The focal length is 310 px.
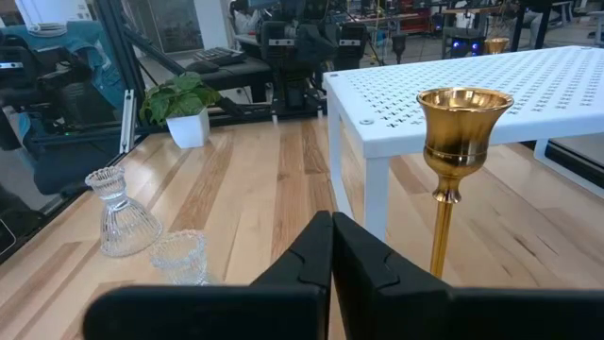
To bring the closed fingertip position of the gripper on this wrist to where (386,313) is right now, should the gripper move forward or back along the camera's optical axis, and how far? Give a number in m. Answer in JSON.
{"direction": "back", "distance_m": 0.054}

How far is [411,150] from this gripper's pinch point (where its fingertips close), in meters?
0.103

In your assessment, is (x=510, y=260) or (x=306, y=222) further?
(x=306, y=222)

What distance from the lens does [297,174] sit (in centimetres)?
48.7

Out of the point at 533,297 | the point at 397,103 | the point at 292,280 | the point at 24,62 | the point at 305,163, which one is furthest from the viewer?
the point at 24,62

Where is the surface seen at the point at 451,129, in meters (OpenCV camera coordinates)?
(0.057, -0.016, 0.118)

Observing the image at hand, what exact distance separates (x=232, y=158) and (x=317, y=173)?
0.582 feet

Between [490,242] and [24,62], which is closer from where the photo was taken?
[490,242]

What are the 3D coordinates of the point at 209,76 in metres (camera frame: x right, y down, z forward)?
(-0.319, -0.326, 1.043)

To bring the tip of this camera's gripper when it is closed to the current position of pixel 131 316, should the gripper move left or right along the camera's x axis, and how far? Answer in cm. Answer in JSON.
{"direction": "left", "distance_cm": 3.0}

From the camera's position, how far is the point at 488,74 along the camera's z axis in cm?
30.5

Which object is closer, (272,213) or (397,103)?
(397,103)

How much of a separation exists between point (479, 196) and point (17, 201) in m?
0.629

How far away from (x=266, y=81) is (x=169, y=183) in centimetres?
69.5

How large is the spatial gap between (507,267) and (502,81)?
0.562 feet

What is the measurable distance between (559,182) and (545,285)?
0.668 ft

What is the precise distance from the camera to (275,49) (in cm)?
51.4

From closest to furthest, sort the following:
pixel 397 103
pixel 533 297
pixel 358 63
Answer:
pixel 533 297, pixel 397 103, pixel 358 63

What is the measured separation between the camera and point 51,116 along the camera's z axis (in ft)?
2.459

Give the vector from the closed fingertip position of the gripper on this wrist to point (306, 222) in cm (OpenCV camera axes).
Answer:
(-0.6, 4.3, 26.7)

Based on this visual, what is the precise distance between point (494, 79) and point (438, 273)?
213 millimetres

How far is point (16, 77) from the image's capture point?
681mm

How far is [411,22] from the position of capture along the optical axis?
4027 mm

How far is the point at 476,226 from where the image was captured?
34.1 cm

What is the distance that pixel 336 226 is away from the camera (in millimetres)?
91

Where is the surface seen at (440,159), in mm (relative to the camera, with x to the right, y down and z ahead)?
(56, -5, 125)

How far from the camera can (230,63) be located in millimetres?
1162
